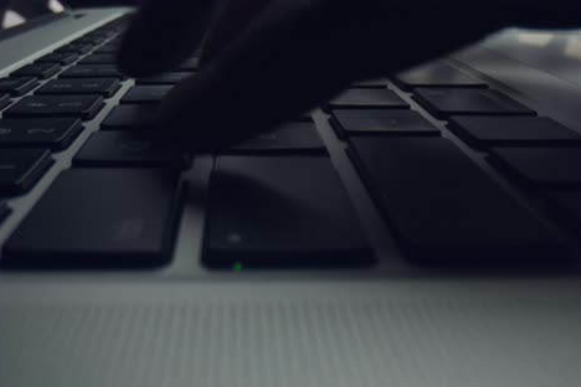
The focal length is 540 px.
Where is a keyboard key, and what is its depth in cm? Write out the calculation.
Pixel: (450, 205)
Edge pixels: (350, 148), (554, 262)
Size in pixels = sqrt((554 - 350)^2 + (262 - 148)^2) = 234 px
Real size: about 3.0 cm
Depth = focal length * real size / size in pixels = 540 * 3.0 / 234 = 6.9 cm
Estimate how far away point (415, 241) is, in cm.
6.2
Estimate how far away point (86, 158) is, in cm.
8.4
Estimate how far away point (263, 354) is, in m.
0.051
